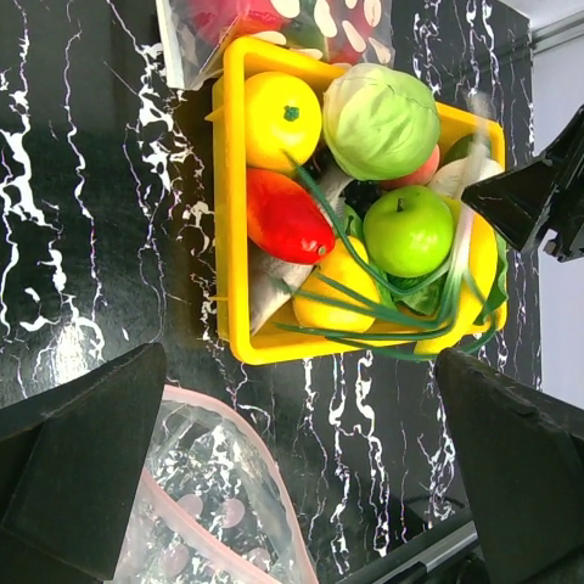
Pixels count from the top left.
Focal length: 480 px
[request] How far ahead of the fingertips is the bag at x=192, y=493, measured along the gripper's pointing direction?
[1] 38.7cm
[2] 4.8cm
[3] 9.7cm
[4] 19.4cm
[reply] 2
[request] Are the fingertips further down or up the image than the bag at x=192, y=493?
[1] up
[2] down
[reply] 1
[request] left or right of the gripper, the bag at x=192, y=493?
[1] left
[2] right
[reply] 1
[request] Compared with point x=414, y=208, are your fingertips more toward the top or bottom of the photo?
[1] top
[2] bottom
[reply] 2
